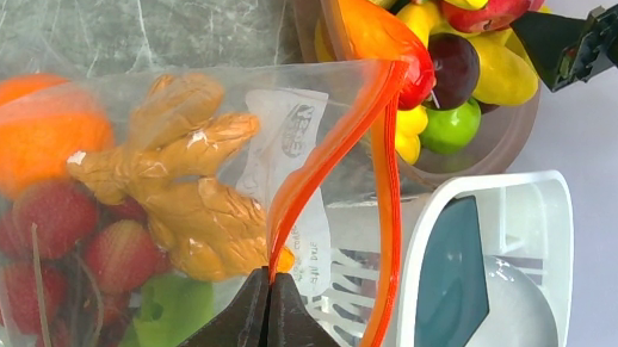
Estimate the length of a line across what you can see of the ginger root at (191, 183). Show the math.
Physical span ≈ 8.2 cm
Opposite edges: (150, 231), (252, 114)
Span in the image = sqrt((252 - 150)^2 + (231 - 114)^2) = 155 px
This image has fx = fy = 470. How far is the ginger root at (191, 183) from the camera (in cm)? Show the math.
Depth = focal length * physical span / span in the image = 470 * 8.2 / 155 = 24.9 cm
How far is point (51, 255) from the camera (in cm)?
23.9
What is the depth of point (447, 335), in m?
0.537
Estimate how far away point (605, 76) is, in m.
0.616
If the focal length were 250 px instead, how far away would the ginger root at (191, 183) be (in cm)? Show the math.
Depth = focal length * physical span / span in the image = 250 * 8.2 / 155 = 13.2 cm
